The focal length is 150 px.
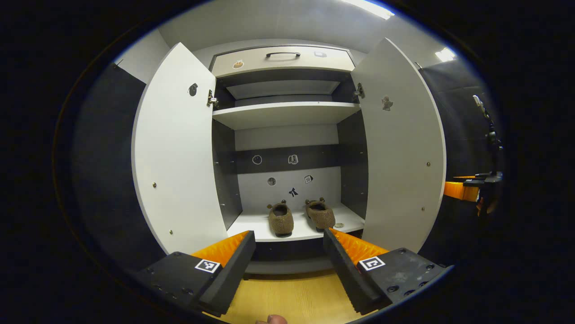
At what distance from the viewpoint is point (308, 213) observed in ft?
1.589

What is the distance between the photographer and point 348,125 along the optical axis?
0.520 metres

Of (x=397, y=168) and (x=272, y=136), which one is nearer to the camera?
(x=397, y=168)

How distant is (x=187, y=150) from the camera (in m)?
0.263

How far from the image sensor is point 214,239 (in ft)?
1.007

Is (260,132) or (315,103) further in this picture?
(260,132)

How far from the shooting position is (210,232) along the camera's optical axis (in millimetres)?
302

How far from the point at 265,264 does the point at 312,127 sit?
0.736 meters

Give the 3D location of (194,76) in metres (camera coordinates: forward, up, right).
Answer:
(0.239, 0.250, -0.235)

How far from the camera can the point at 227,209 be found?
18.88 inches

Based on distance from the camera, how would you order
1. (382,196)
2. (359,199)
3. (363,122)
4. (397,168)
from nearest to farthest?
(397,168) < (382,196) < (363,122) < (359,199)

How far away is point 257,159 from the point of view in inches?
26.29

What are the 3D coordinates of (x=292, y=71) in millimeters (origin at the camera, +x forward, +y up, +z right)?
(399, 357, 18)

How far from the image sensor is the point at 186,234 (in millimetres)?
203

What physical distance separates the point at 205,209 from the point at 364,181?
0.495 m

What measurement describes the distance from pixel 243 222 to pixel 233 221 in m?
0.043

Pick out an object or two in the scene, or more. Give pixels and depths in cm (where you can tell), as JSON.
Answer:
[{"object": "open shoe cabinet", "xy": [287, 112], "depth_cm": 45.9}, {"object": "bottom shelf", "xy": [251, 225], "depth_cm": 50.6}, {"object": "wooden floor", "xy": [292, 297]}]

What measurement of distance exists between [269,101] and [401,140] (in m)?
0.604
